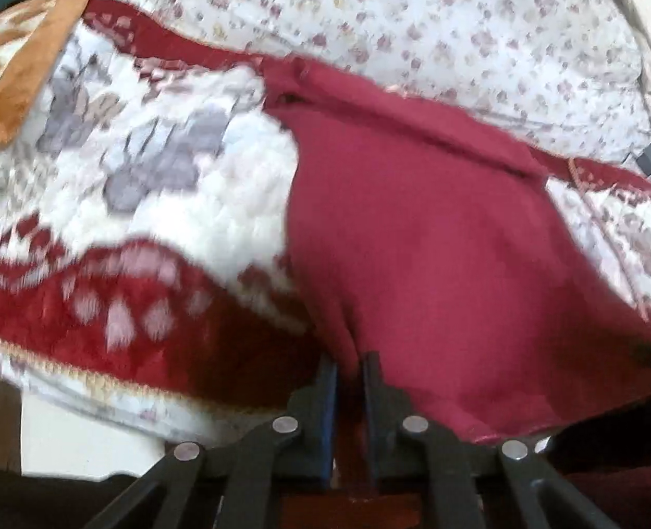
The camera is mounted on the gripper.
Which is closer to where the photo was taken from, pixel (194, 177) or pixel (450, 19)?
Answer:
pixel (194, 177)
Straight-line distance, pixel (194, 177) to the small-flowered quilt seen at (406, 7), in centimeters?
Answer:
49.9 centimeters
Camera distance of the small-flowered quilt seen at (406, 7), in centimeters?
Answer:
42.2 centimeters
